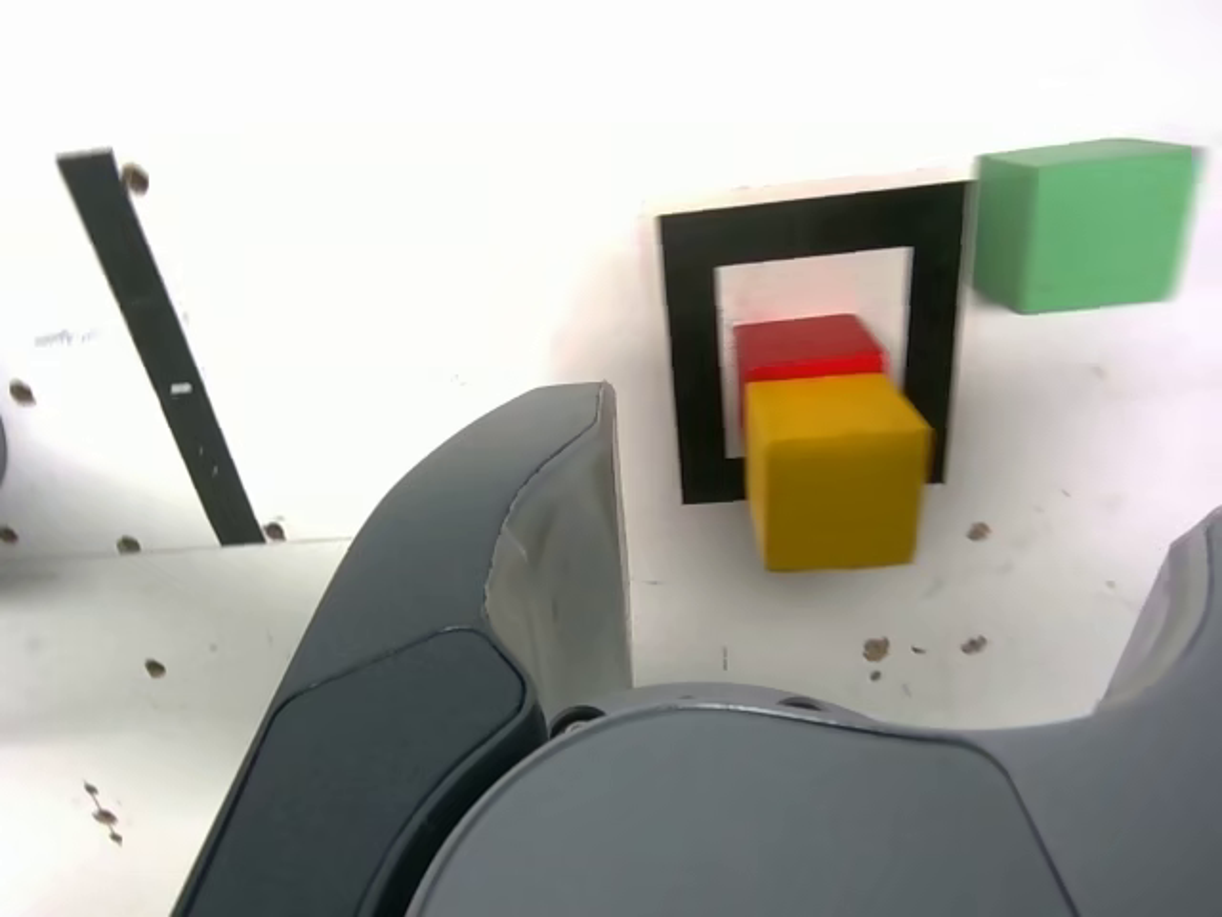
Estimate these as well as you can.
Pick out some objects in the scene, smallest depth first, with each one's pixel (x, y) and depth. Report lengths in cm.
yellow cube: [837, 467]; 18.6 cm
green block: [1098, 222]; 19.4 cm
red cube: [827, 344]; 22.3 cm

